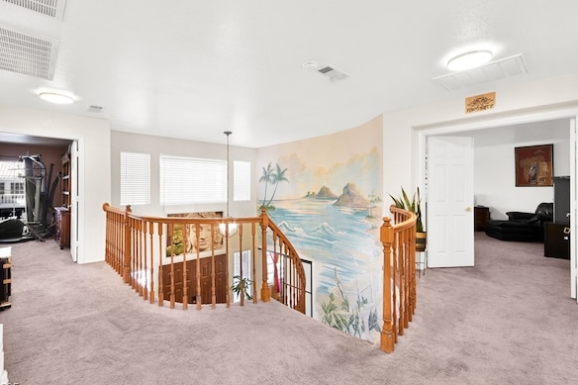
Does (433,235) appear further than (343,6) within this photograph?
Yes

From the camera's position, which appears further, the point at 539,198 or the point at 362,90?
the point at 539,198

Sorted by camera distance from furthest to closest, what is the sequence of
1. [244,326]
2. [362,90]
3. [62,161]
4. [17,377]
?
[62,161], [362,90], [244,326], [17,377]

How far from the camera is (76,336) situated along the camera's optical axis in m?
2.45

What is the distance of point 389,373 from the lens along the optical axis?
2.03 meters

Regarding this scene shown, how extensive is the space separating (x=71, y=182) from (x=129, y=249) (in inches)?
83.2

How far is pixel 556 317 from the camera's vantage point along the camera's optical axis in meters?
2.87

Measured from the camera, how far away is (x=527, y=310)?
9.88 feet

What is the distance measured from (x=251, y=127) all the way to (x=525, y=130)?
5.61m

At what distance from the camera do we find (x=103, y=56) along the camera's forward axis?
2.58m

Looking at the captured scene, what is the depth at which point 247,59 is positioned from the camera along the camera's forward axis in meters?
2.68

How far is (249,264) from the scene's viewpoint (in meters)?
8.63

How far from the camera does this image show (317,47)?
246cm

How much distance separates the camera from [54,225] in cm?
689

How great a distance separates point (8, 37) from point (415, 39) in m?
3.23

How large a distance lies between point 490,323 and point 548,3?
2565mm

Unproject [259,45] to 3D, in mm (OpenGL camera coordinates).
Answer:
(-247, 1231, -2406)

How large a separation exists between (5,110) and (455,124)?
6240 mm

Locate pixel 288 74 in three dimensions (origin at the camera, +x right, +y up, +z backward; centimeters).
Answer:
(-1, 124, -305)

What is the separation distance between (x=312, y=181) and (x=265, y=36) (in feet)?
16.0

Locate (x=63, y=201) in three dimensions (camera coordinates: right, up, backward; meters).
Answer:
(-5.31, -0.21, -6.69)

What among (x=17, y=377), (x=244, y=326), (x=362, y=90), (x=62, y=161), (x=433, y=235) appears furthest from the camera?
(x=62, y=161)

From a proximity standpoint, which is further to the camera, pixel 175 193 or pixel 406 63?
pixel 175 193
